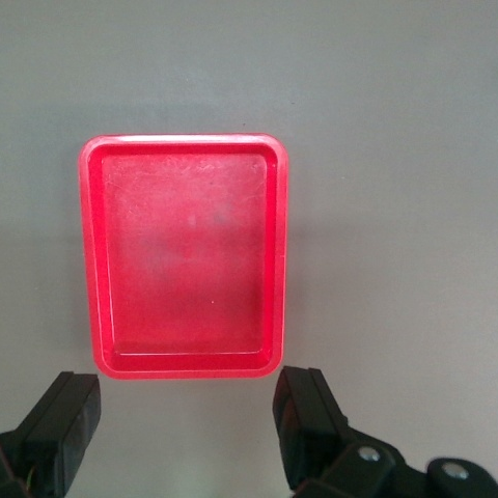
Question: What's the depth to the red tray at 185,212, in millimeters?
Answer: 544 millimeters

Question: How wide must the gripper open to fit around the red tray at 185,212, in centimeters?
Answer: 26.4 centimeters

